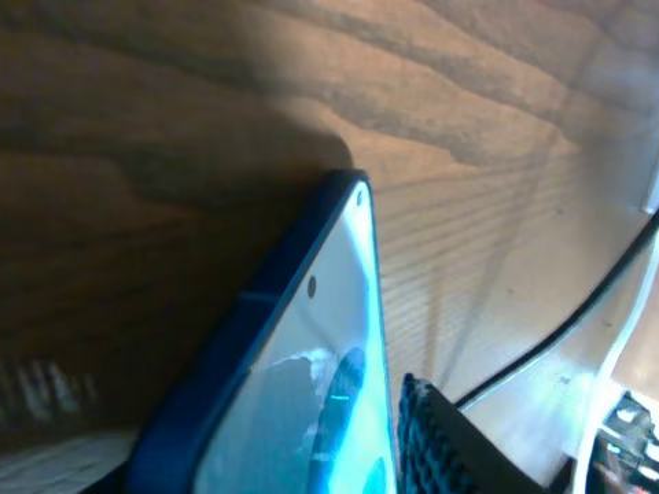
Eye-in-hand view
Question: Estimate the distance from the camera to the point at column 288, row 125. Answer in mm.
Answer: 85

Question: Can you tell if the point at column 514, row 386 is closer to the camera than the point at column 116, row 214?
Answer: no

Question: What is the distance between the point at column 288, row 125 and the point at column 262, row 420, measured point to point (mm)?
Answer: 53

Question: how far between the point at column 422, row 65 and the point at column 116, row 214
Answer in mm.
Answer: 79

